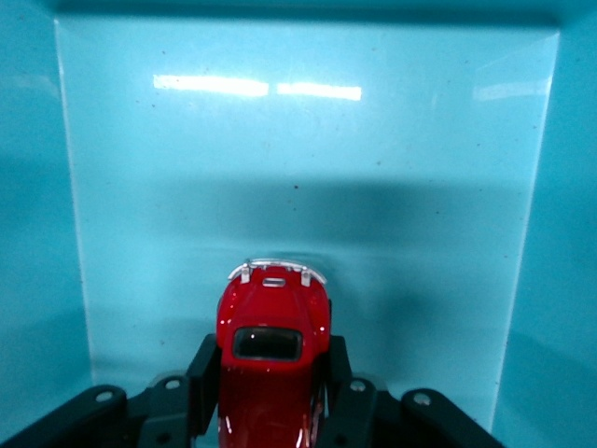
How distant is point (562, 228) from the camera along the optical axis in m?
0.15

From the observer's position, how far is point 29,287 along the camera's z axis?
15.2 cm

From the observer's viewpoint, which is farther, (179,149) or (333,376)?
(179,149)

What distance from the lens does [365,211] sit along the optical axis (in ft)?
0.55

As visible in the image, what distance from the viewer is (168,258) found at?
176 mm

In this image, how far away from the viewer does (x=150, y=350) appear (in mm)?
187

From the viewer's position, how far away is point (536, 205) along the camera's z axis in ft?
0.53

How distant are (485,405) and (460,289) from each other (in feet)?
0.22

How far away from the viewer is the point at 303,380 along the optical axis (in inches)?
4.86

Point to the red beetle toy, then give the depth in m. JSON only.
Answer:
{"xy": [270, 351], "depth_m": 0.126}

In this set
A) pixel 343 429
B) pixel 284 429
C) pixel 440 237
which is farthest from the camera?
pixel 440 237

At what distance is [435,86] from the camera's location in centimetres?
15.5

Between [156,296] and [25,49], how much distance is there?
11.8cm

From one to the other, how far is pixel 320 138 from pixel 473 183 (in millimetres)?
73

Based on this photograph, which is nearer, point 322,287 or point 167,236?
point 322,287

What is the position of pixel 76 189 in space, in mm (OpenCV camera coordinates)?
(-107, -17, 170)

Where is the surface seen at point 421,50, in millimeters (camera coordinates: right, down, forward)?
(51, -74, 152)

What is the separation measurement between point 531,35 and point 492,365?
15.4 cm
